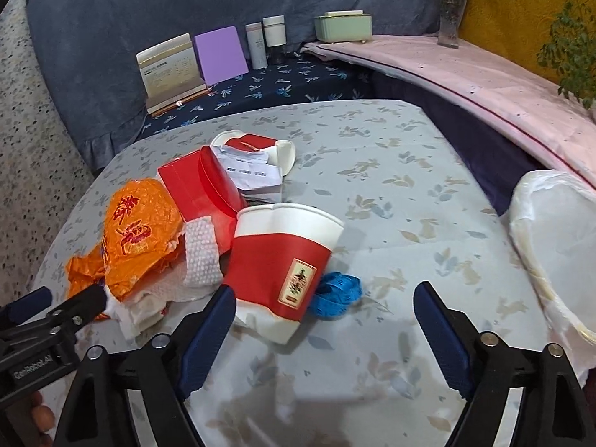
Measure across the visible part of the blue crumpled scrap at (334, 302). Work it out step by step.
True span: about 3.5 cm
Opposite edges: (327, 320), (347, 274)
Span in the image = sqrt((347 - 327)^2 + (320 - 274)^2) = 50 px
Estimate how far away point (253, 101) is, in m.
0.601
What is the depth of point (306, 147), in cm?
33.4
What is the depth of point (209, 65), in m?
0.737
